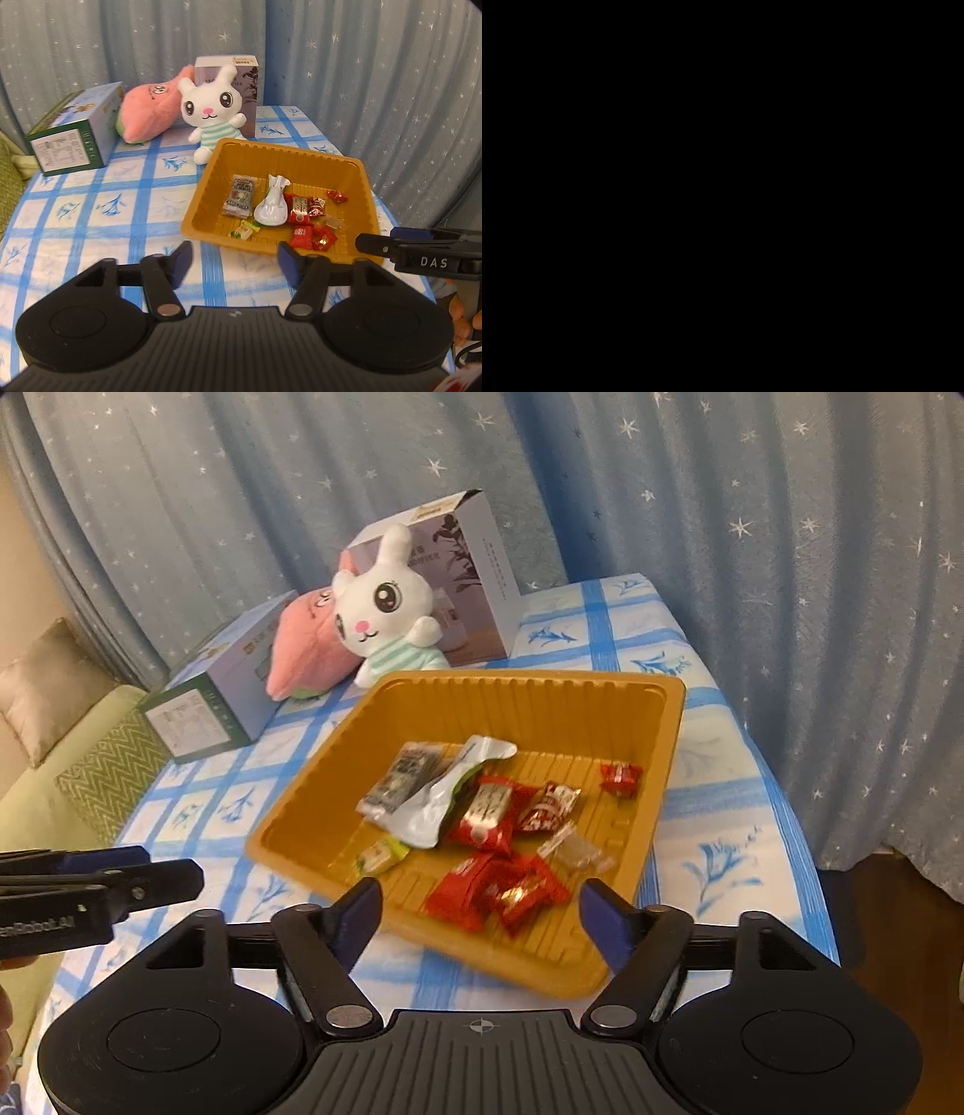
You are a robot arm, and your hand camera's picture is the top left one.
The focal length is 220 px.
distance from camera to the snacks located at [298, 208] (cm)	34
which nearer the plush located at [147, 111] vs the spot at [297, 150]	spot at [297, 150]
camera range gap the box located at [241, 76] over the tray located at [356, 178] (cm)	6
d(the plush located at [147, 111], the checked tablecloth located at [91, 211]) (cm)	25
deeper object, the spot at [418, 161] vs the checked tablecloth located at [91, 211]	spot at [418, 161]
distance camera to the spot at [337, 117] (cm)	69
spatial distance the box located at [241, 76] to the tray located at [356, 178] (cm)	30
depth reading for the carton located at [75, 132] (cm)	38
